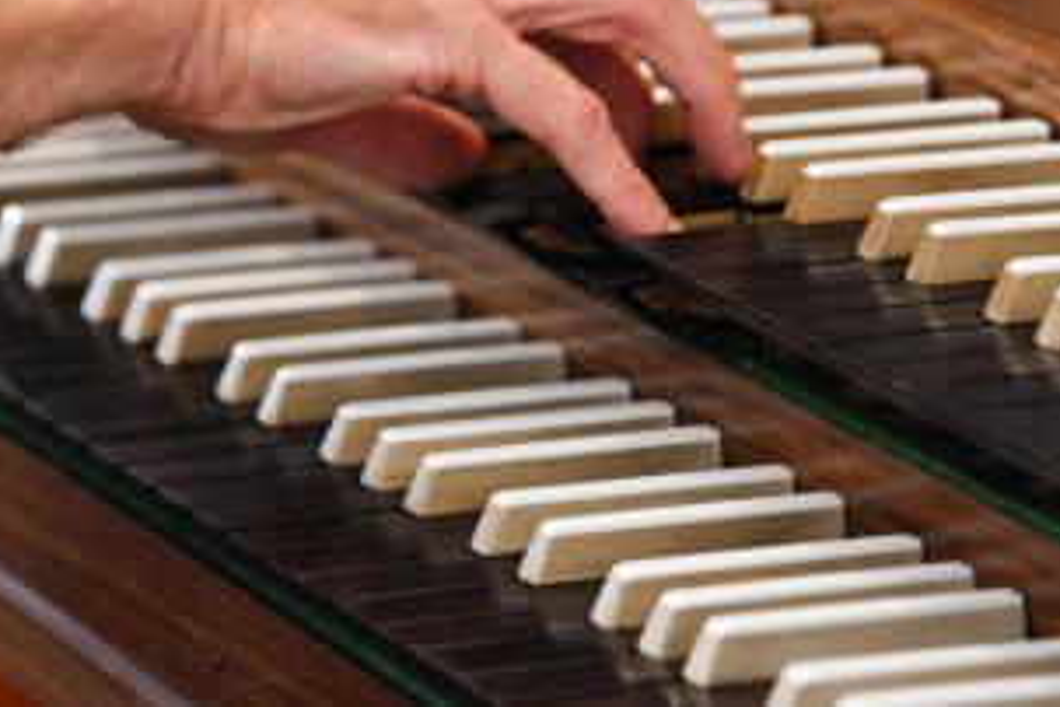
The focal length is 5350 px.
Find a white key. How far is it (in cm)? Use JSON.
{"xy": [848, 631], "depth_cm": 117.6}
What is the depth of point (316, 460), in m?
1.307
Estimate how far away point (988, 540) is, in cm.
121.4
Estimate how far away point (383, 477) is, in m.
1.286
